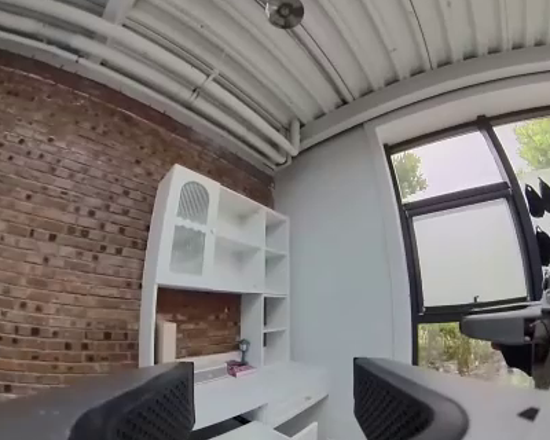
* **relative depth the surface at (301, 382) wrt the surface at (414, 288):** -0.4 metres
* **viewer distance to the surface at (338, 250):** 1.5 metres
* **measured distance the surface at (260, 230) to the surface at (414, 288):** 1.3 metres
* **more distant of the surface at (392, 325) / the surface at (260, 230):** the surface at (260, 230)
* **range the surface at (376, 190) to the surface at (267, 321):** 1.4 metres
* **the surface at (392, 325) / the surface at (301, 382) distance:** 0.7 metres
